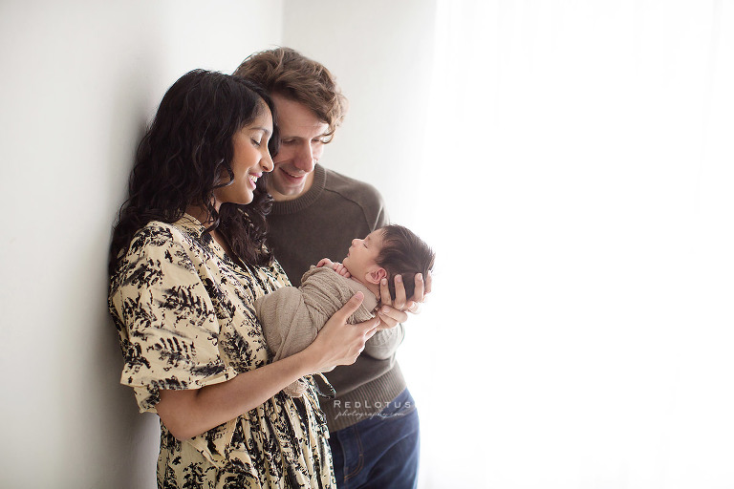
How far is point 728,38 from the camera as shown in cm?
230

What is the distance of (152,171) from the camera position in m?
1.16

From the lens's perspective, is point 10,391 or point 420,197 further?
point 420,197

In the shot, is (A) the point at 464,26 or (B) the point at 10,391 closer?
(B) the point at 10,391

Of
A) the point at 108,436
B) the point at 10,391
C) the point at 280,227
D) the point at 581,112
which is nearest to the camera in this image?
the point at 10,391

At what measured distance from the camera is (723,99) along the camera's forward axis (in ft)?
7.63

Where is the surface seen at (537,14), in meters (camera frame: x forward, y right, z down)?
(2.44, 0.77, -1.03)

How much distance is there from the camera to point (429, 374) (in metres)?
2.60

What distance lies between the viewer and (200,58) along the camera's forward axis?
61.5 inches

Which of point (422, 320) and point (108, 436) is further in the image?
point (422, 320)

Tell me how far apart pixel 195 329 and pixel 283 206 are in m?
0.79

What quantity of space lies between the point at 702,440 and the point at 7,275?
107 inches

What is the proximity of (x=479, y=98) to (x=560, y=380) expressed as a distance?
1355mm

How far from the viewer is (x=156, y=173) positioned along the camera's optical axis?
1153 millimetres

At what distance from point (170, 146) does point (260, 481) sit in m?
0.71

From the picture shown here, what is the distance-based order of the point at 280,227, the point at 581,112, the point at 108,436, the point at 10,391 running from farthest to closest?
1. the point at 581,112
2. the point at 280,227
3. the point at 108,436
4. the point at 10,391

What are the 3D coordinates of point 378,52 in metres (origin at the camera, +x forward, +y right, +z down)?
(2.60, 0.06, -0.92)

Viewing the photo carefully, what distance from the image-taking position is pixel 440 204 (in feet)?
8.41

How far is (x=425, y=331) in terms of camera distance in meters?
2.62

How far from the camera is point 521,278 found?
98.4 inches

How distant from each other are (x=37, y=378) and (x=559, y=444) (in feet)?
7.60

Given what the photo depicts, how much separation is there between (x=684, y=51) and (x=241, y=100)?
2.05 metres

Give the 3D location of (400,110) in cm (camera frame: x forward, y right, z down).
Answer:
(260, 16, -64)
